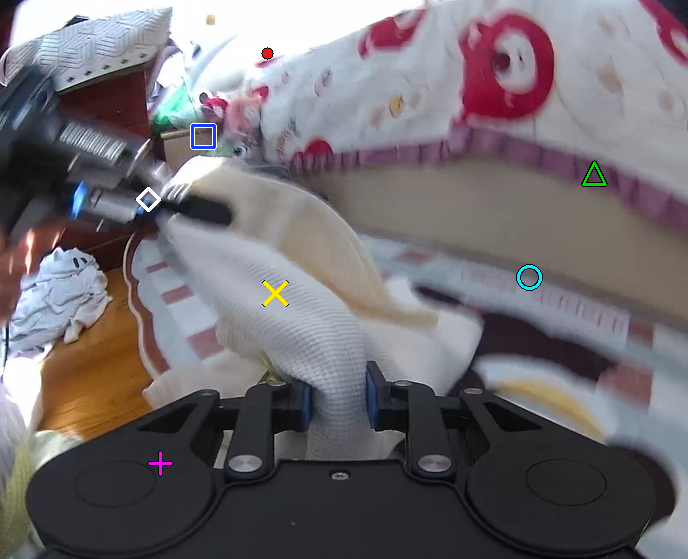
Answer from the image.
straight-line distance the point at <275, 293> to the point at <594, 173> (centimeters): 48.7
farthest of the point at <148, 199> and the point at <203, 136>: point at <203, 136>
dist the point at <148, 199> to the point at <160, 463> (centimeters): 18.2
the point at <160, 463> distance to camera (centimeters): 5.2
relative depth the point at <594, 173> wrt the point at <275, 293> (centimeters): 20.3
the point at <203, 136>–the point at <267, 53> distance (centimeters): 61.2
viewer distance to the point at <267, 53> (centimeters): 117.2
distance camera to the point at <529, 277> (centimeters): 45.5
